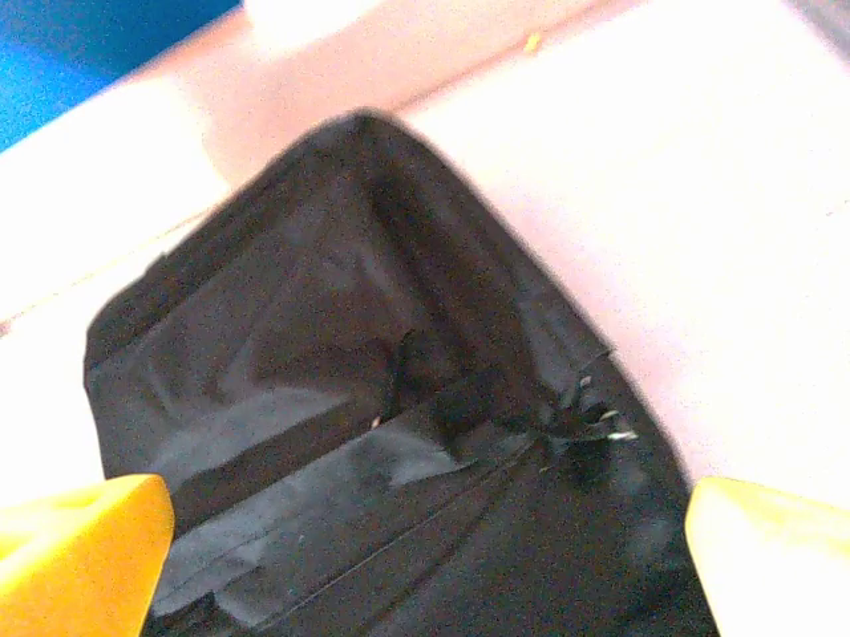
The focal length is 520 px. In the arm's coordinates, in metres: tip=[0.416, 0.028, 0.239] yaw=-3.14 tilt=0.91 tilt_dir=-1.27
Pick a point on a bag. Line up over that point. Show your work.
Bag: at (396, 441)
Spot straight below the gripper: (559, 521)
Offset right in the picture ≈ -0.066 m
Offset up in the picture ≈ 0.034 m
Picture right, in the arm's axes = (cos(yaw), sin(yaw)) = (cos(-3.14), sin(-3.14)) = (-1.000, -0.002)
Picture up, in the arm's axes = (-sin(yaw), cos(yaw)) = (0.002, -1.000)
Move = offset right * picture right + offset up * picture up = -0.066 * (-1.000, -0.002) + 0.034 * (0.002, -1.000) = (0.066, -0.034) m
New position = tip + move = (0.416, 0.028) + (0.066, -0.034) = (0.482, -0.006) m
Length of the move = sqrt(0.066^2 + (-0.034)^2) = 0.074 m
Lined up already (within 0.02 m)? 0.074 >= 0.02, so no
